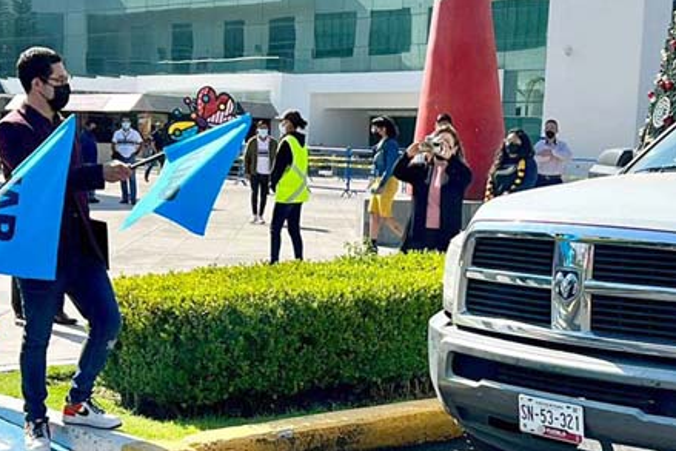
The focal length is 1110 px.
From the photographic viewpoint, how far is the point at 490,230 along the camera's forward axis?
490cm

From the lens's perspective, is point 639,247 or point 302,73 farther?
point 302,73

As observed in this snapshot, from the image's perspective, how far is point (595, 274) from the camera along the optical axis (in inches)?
175

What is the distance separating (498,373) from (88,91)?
6267 centimetres

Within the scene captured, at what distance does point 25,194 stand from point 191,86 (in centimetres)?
5782

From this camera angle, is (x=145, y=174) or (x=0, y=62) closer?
(x=145, y=174)

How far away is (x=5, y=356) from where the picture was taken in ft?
26.4

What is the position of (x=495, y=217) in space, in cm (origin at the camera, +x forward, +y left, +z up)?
(494, -70, 3)

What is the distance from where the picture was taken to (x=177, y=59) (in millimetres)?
64426

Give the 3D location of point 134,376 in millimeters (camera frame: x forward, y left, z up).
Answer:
(6283, 1140, -848)

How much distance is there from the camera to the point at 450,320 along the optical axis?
5.14 metres

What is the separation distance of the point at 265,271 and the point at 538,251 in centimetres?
320

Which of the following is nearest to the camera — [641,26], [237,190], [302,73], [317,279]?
[317,279]

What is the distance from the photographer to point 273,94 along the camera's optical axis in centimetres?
5770

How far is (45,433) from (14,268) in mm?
1003

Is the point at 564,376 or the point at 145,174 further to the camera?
the point at 145,174

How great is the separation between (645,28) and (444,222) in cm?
3413

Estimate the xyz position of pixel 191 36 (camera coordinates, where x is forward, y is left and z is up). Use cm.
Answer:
(6390, 833, 1080)

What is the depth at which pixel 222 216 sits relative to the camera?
20819mm

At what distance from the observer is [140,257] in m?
13.7

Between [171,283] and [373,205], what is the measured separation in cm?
697

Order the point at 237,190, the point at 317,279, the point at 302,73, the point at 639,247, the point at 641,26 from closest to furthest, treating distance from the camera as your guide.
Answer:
the point at 639,247, the point at 317,279, the point at 237,190, the point at 641,26, the point at 302,73

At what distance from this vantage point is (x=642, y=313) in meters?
4.32
